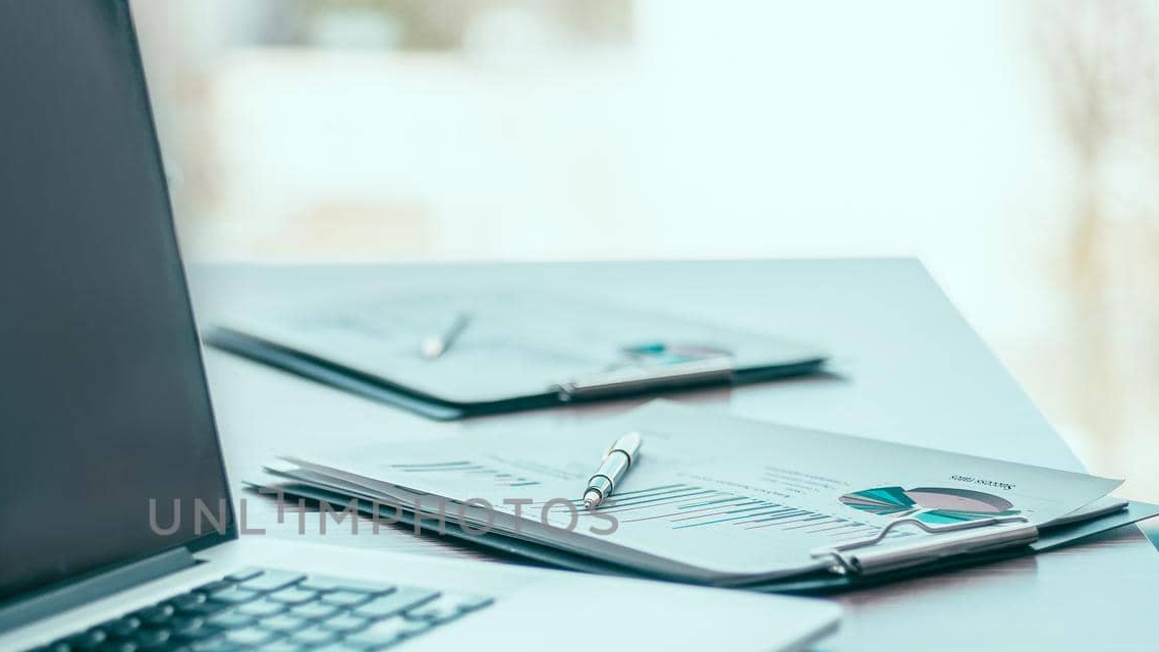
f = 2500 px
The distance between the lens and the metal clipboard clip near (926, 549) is 95.8 cm.
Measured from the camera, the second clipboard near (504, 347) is 135.5 cm away.
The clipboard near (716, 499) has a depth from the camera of 102.7 cm.
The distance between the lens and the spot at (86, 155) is 94.7 cm.
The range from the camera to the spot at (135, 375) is 95.2 cm.
